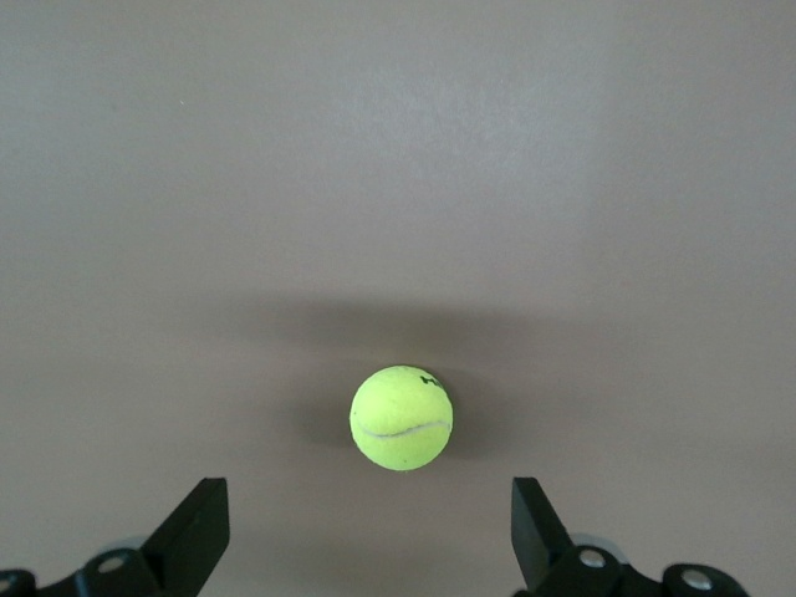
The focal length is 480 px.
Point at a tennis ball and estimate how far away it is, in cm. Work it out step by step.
Position in the image: (402, 411)
Endpoints: (401, 366), (401, 470)
Size in the image = 470 - 366 = 104 px
Actual size ≈ 6.6 cm
Depth = focal length * actual size / size in the image = 480 * 6.6 / 104 = 30.5 cm
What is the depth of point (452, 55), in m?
0.30
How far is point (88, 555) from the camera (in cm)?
37.7
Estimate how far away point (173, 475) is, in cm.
36.1
